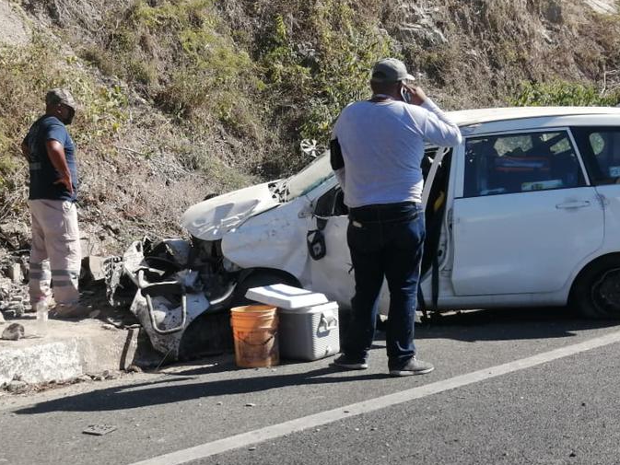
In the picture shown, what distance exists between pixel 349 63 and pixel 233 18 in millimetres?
1879

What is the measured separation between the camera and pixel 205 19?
46.0ft

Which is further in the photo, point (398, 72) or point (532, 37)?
point (532, 37)

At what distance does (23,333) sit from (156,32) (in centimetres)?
730

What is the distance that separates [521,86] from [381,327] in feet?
38.5

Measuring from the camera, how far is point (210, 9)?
14.3m

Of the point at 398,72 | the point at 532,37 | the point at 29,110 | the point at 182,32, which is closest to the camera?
the point at 398,72

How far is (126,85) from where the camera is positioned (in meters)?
12.2

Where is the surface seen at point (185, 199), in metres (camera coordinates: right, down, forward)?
(-1.41, -0.38, 10.99)

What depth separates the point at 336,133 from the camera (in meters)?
6.35

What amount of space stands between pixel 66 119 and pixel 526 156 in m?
3.74

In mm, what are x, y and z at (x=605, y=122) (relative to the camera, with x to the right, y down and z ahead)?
(2390, -885, 8145)

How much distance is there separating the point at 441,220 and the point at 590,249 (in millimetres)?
1234

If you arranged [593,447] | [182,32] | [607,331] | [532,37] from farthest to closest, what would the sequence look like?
[532,37]
[182,32]
[607,331]
[593,447]

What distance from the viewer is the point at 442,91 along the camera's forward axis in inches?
669

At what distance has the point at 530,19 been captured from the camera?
65.7ft

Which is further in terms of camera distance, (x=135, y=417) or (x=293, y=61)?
(x=293, y=61)

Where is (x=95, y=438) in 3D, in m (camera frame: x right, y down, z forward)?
(-1.11, 1.07, 4.95)

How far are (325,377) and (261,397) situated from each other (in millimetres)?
634

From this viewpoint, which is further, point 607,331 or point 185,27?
point 185,27

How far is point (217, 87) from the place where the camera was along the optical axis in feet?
43.5

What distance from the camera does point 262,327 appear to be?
6.71m

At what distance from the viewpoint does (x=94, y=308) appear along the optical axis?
7.77 metres
